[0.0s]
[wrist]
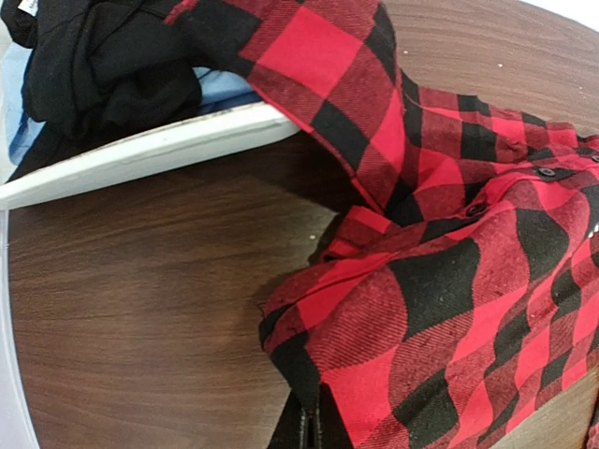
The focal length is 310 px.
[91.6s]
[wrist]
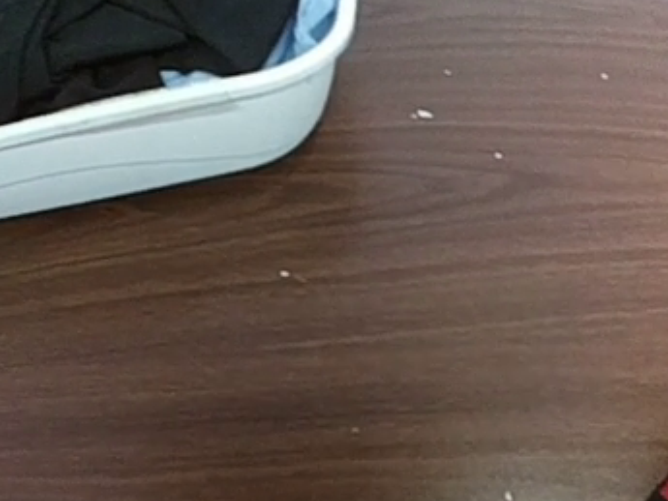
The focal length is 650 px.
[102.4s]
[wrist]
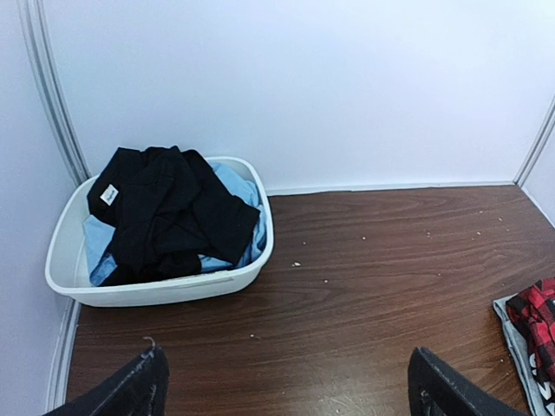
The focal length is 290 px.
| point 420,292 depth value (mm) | 435 |
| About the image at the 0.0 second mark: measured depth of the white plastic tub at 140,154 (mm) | 136 |
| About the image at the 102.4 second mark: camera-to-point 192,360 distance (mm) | 341 |
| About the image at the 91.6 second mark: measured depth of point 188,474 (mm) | 265 |
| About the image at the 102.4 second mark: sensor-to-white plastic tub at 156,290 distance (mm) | 341 |
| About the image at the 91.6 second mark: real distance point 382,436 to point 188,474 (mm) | 86 |
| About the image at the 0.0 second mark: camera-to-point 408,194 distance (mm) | 210 |
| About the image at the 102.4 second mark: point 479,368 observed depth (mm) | 332 |
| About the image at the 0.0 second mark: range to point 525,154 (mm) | 220 |
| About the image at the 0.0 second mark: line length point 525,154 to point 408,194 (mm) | 124 |
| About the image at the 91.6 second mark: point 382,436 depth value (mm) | 270 |
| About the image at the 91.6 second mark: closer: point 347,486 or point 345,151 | point 347,486 |
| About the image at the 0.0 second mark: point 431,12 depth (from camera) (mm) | 257 |
